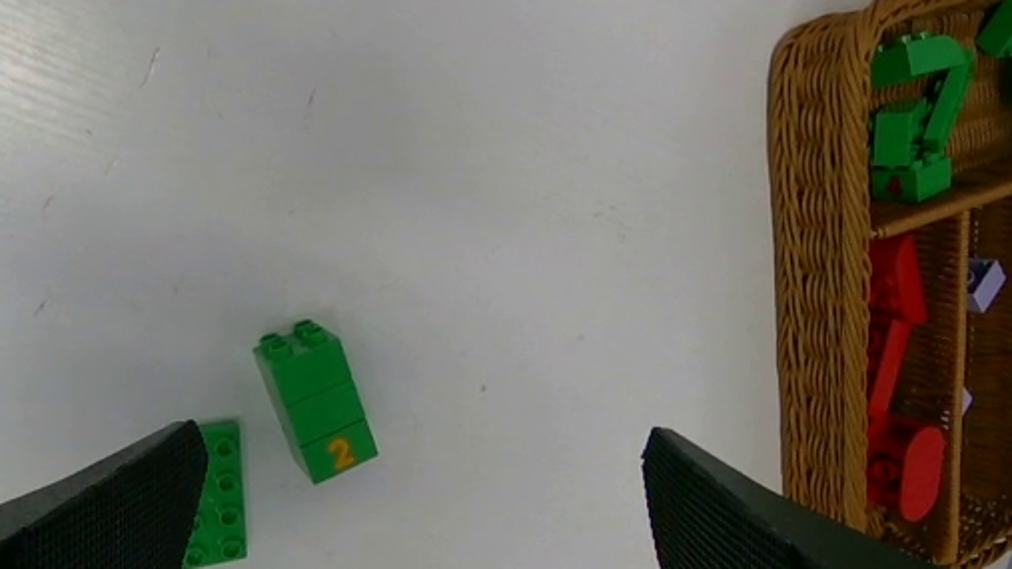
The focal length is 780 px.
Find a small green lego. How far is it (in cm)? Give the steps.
Pixel: (218, 540)
Edges: (214, 424), (214, 564)
Apparent size = 564 - 424 = 140 px
Actual size ≈ 6.3 cm
Depth = focal length * actual size / apparent size = 780 * 6.3 / 140 = 35.1 cm
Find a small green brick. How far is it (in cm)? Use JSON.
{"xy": [909, 184], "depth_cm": 46.8}
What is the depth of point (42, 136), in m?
0.288
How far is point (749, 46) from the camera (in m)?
0.433
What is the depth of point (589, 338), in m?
0.426
